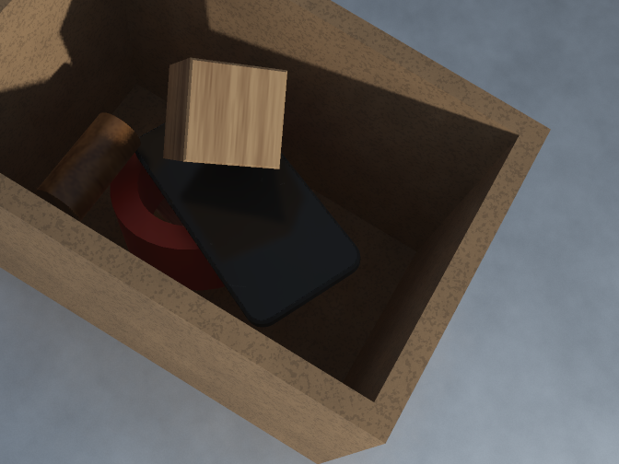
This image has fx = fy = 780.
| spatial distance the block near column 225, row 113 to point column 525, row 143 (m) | 0.17 |
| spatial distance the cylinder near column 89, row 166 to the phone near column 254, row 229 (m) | 0.11 |
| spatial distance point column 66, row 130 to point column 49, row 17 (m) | 0.13 |
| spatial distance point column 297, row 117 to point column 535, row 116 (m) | 0.26 |
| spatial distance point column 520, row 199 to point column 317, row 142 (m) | 0.21 |
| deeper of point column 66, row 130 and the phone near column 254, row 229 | point column 66, row 130 |
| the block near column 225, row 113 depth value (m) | 0.43 |
